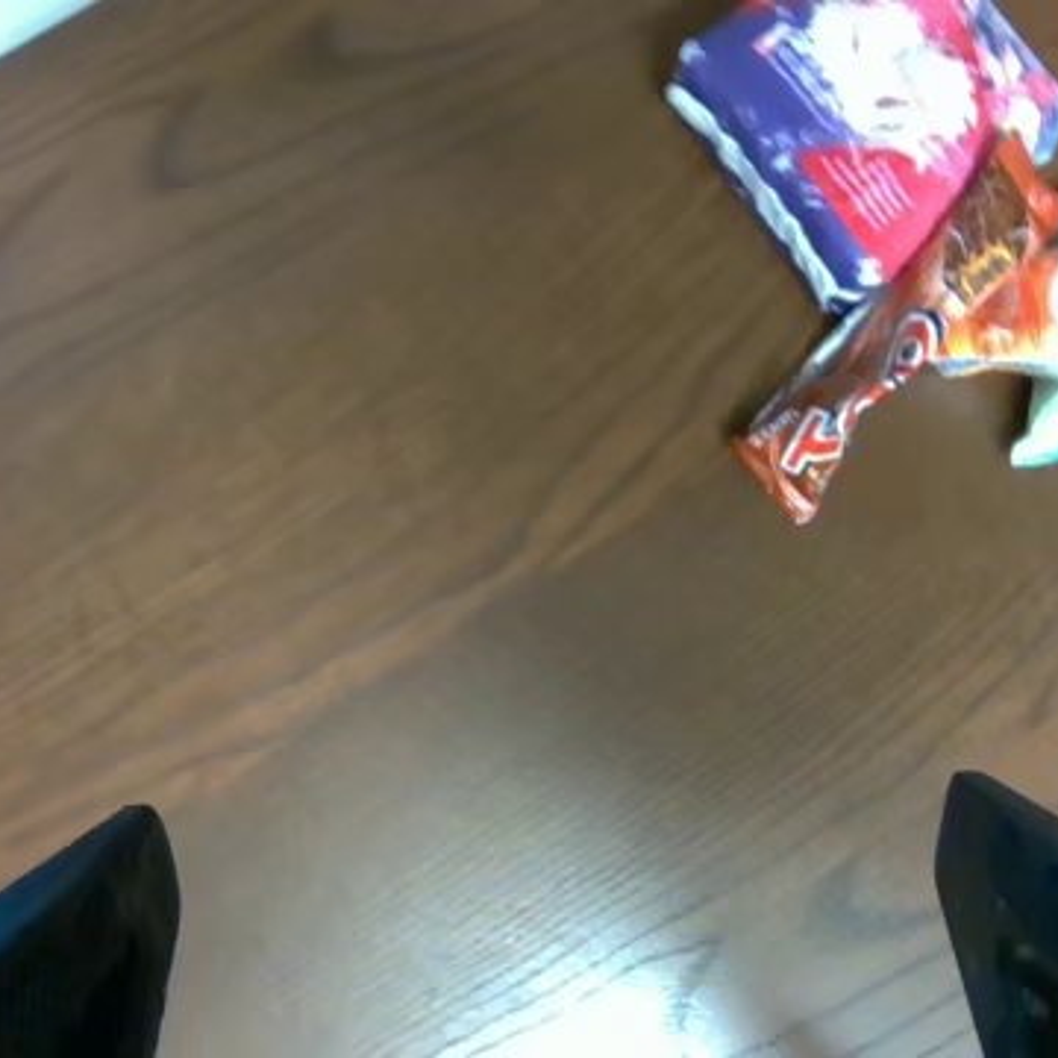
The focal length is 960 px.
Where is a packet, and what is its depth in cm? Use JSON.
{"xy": [1006, 216], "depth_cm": 39.1}
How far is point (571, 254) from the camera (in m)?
0.45
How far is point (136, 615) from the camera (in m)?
0.44
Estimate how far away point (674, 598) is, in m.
0.44
